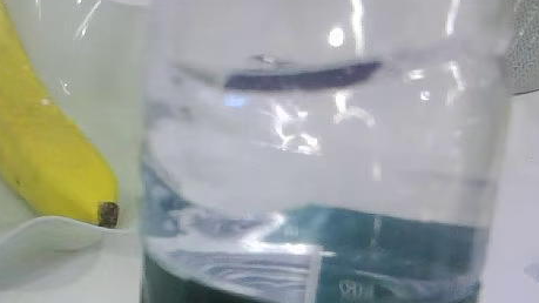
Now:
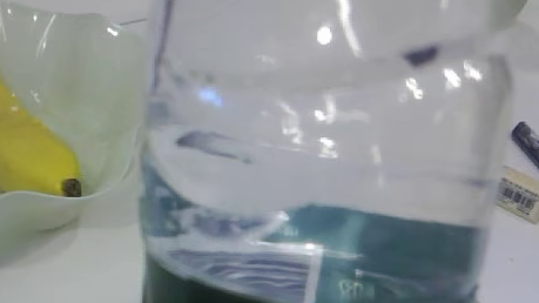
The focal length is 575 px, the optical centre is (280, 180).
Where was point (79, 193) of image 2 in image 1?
[115, 219]
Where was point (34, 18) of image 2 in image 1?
[78, 0]
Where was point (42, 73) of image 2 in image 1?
[76, 62]
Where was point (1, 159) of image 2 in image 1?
[28, 163]
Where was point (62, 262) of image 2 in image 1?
[80, 292]
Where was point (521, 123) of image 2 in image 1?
out of view
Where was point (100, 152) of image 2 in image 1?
[131, 163]
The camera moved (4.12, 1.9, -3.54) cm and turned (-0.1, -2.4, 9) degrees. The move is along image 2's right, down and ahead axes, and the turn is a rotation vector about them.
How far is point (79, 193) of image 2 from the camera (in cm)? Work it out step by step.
Same point in image 1: (115, 219)
Lens distortion: small
With the camera's turn undone = (115, 219) rotated by (0.1, 2.4, -9) degrees = (149, 241)
Shift in x = 149 - 79 = 70 px
Pixels from centre = 149 - 280 = -131 px
Depth = (focal length · move right - pixels from centre · move ahead) / shift = (575 · 4.12 - (-131) · (-3.54)) / 70 = (2369 - 463.74) / 70 = 1905.26 / 70 = 27.2 cm
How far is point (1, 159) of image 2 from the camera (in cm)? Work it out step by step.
Same point in image 1: (28, 163)
Lens distortion: small
With the camera's turn undone = (28, 163) rotated by (0.1, 2.4, -9) degrees = (56, 199)
Shift in x = 56 - 1 = 55 px
Pixels from centre = 56 - 280 = -224 px
Depth = (focal length · move right - pixels from centre · move ahead) / shift = (575 · 4.12 - (-224) · (-3.54)) / 55 = (2369 - 792.96) / 55 = 1576.04 / 55 = 28.7 cm
